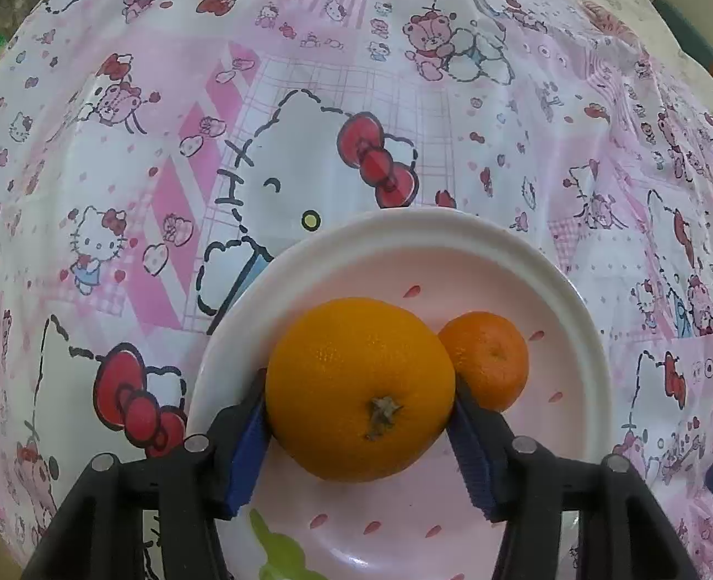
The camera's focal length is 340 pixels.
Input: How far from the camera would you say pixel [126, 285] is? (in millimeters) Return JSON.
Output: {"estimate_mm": 110}
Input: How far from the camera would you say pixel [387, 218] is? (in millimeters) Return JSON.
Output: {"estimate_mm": 134}
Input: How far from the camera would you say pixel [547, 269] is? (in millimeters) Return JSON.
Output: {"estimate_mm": 149}
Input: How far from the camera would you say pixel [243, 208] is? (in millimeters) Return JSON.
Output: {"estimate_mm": 140}
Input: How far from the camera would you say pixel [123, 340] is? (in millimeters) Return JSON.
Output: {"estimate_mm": 104}
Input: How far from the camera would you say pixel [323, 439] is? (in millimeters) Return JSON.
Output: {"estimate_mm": 83}
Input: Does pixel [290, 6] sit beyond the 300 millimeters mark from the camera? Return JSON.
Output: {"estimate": false}
